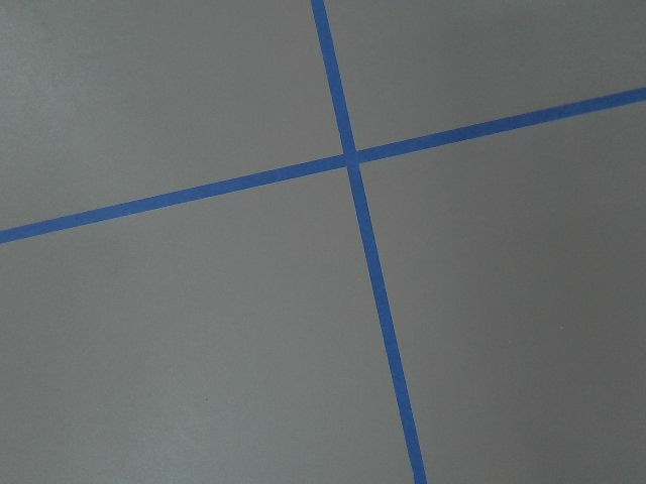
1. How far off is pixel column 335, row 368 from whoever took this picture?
14.9in
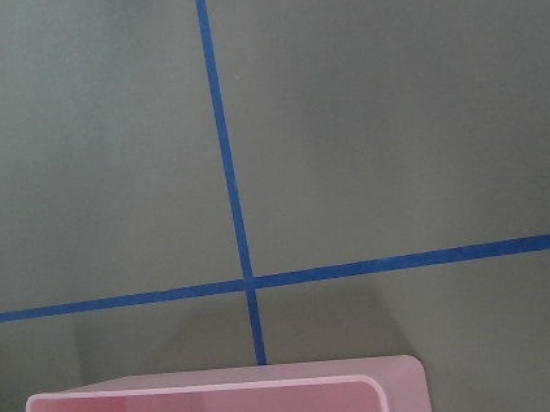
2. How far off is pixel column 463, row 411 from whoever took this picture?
16.2in
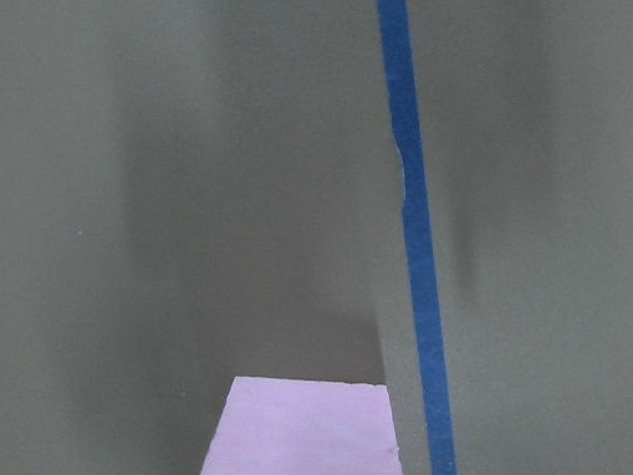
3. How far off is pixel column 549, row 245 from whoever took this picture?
8.4in
